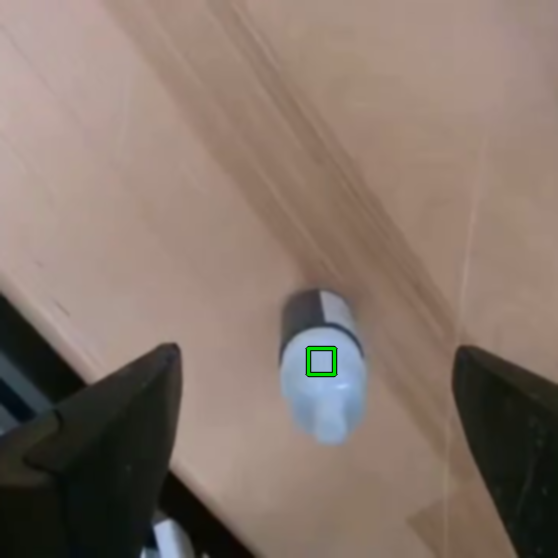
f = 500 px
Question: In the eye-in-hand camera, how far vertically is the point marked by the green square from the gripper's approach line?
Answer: up by 1.0 centimetres

